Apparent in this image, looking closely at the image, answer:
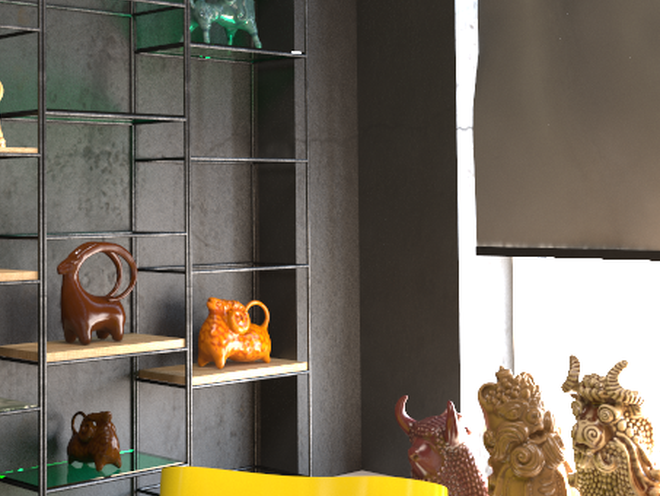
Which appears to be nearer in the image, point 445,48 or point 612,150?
point 612,150

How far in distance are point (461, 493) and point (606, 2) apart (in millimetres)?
1442

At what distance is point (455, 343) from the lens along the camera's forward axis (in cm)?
415

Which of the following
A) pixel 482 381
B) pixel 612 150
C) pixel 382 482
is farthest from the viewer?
pixel 482 381

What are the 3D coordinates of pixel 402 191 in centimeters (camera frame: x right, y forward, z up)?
(24, 428, 19)

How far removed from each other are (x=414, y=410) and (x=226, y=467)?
2.10 ft

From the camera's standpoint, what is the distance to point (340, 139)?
14.3 feet

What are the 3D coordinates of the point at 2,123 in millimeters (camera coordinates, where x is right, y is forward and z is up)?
(-935, 3640, 355)

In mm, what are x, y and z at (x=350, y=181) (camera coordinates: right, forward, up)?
(69, 4396, 227)

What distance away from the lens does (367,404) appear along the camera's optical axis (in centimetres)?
443

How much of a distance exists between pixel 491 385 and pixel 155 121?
134 cm

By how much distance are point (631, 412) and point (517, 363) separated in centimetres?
131

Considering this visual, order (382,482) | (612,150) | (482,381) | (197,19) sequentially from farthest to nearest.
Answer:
(482,381) → (197,19) → (612,150) → (382,482)

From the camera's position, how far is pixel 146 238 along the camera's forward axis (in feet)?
13.2

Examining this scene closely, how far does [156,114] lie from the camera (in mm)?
3702

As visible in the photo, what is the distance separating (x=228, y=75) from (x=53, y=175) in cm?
76

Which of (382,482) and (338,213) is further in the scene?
(338,213)

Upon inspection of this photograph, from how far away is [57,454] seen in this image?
12.5 feet

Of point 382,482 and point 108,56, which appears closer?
point 382,482

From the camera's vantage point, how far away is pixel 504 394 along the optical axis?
3.21 metres

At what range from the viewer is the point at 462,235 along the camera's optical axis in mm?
4134

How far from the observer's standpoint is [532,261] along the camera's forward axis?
4311 millimetres

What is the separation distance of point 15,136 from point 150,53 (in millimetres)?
554
